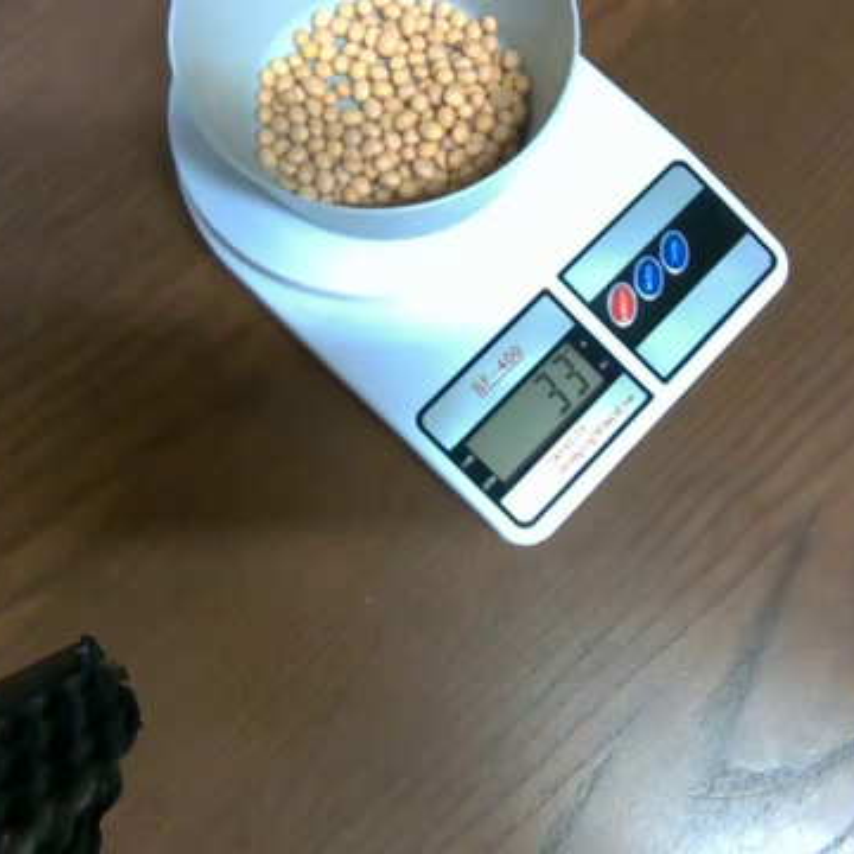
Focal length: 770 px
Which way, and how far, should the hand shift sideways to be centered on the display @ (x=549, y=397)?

1.6 cm right

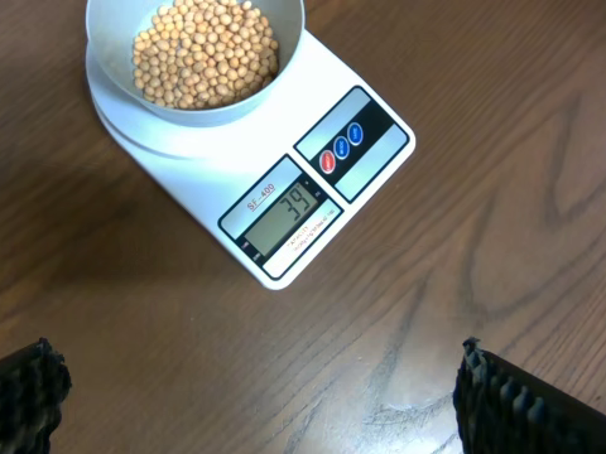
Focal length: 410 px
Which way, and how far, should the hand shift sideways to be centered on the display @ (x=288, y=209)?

1.6 cm right

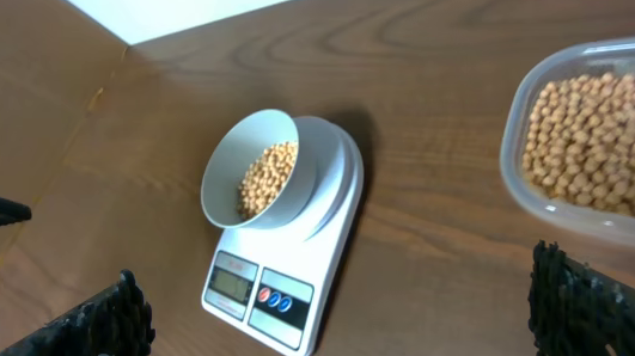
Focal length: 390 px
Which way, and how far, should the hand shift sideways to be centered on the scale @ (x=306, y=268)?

1.8 cm left

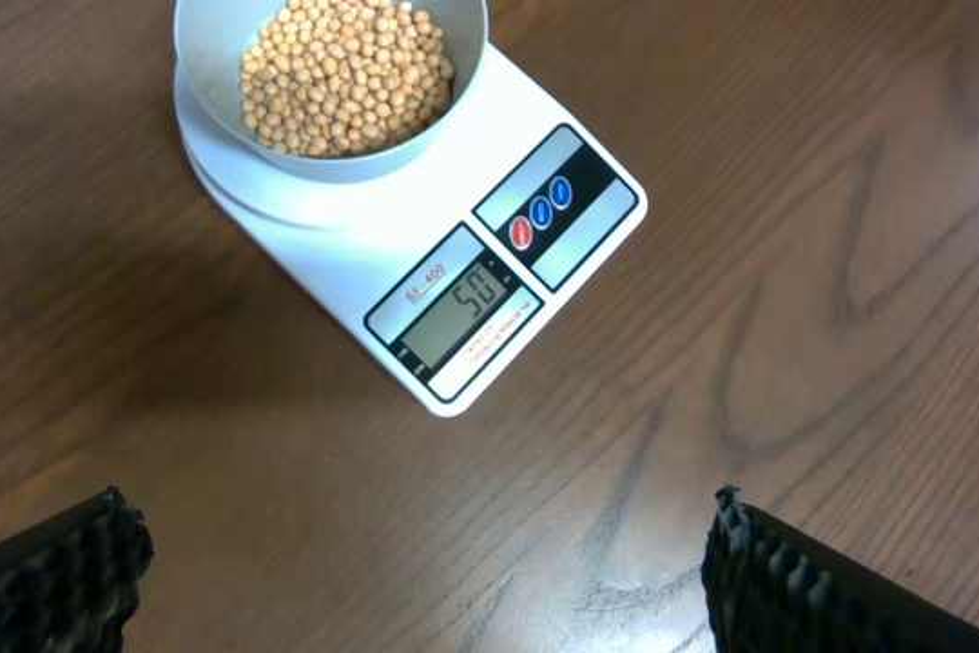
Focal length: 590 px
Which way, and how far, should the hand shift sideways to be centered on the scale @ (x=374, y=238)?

2.6 cm left

